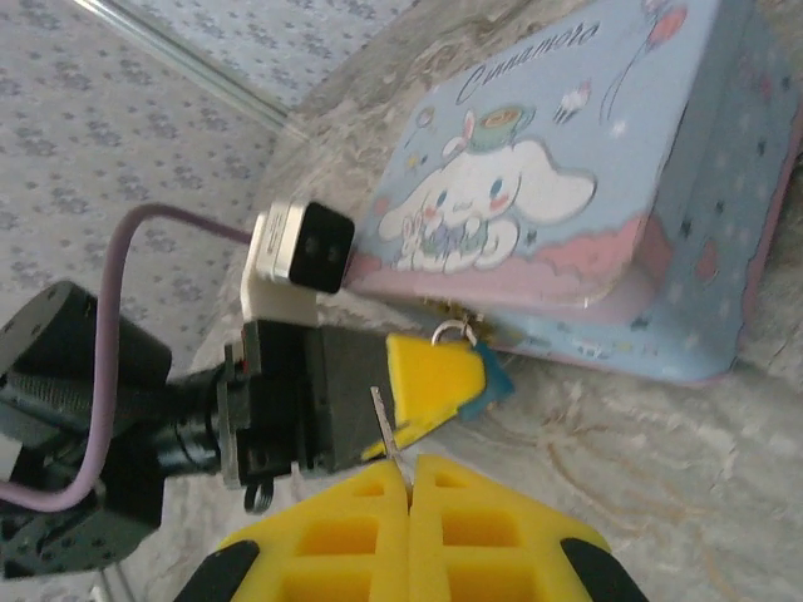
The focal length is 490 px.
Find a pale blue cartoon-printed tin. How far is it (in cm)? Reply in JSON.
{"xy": [581, 191], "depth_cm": 13.8}
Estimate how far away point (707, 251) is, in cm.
13.8
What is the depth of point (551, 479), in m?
0.216
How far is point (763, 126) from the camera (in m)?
0.149
